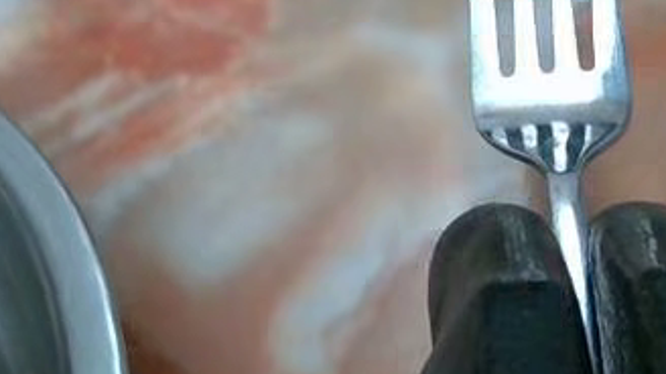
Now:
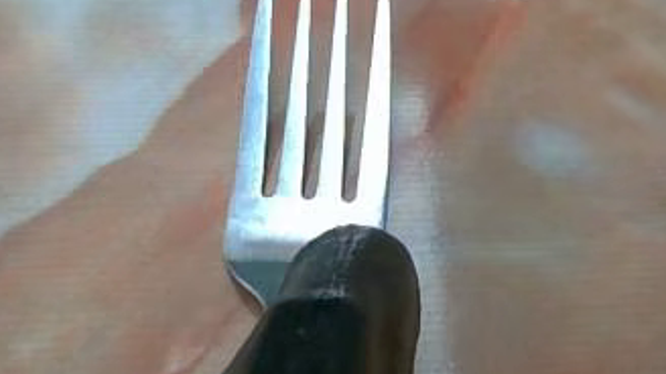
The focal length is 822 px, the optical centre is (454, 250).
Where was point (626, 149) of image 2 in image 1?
out of view
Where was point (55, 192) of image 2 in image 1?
[461, 204]
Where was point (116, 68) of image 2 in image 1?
hidden
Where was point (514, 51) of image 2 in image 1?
out of view
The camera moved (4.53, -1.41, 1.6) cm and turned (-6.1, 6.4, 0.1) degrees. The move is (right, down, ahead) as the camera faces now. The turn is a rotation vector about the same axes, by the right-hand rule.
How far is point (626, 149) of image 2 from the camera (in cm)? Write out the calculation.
Same point in image 1: out of view, so can't triangulate
Depth by eye ≈ 13.9 cm
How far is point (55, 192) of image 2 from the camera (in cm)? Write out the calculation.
Same point in image 1: (461, 204)
Lens distortion: small
Corrected for the turn = (461, 204) rotated by (6.1, -6.4, -0.1) degrees = (368, 115)
Parallax in x = 368 − 55 = 313 px
Pixels from centre = 368 − 454 = -86 px
Depth = (focal length × move right − pixels from centre × move ahead) ÷ parallax = (822 × 4.53 − (-86) × 1.6) ÷ 313 = (3723.66 − (-137.6)) ÷ 313 = 3861.26 ÷ 313 = 12.3 cm
